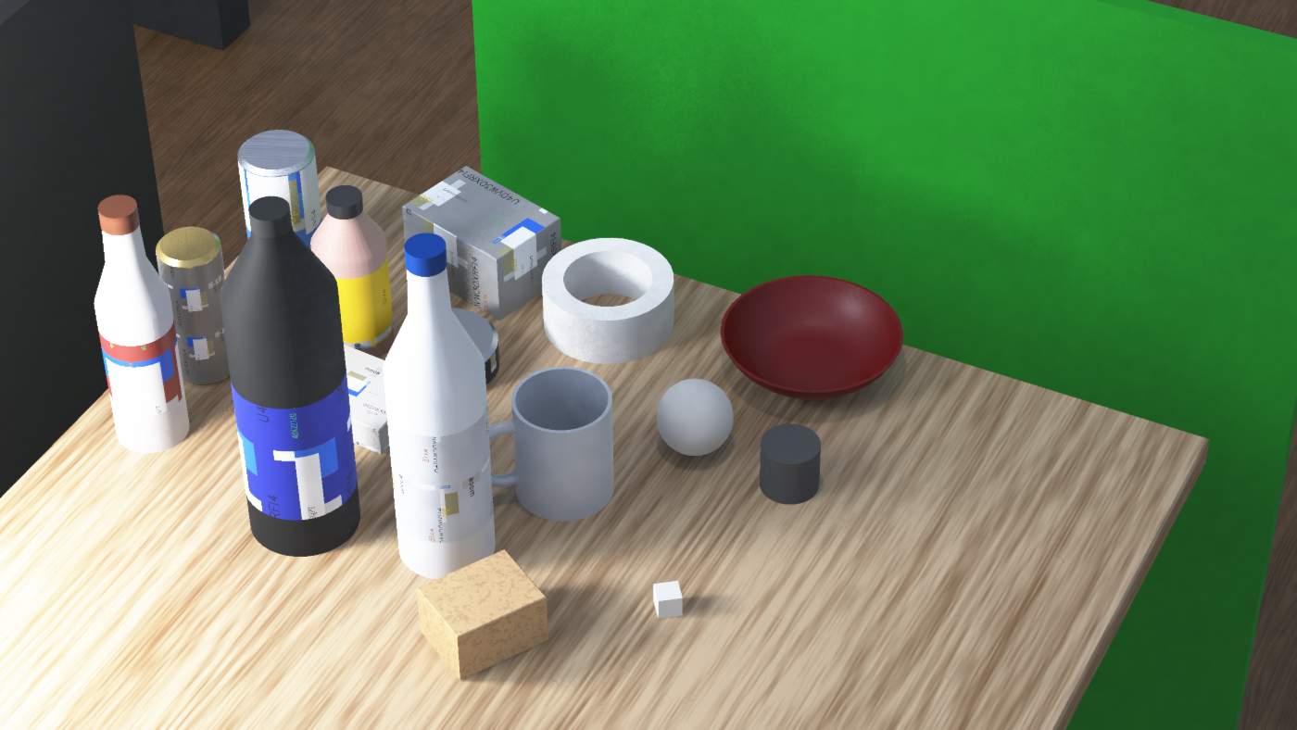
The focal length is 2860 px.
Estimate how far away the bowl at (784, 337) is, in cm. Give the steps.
Real span: about 15.2 cm
Edges: (721, 337), (902, 337)
Span in the image = 902 - 721 = 181 px
Depth = focal length * real span / span in the image = 2860 * 15.2 / 181 = 240.2 cm
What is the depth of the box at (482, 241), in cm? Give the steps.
Real span: about 13.1 cm
Edges: (411, 201), (541, 275)
Span in the image = sqrt((541 - 411)^2 + (275 - 201)^2) = 150 px
Depth = focal length * real span / span in the image = 2860 * 13.1 / 150 = 249.8 cm
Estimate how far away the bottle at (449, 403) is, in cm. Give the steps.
Real span: about 7.5 cm
Edges: (386, 409), (487, 400)
Span in the image = sqrt((487 - 386)^2 + (409 - 400)^2) = 101 px
Depth = focal length * real span / span in the image = 2860 * 7.5 / 101 = 212.4 cm
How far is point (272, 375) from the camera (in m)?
2.125
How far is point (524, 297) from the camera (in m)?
2.479
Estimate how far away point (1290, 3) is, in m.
4.243
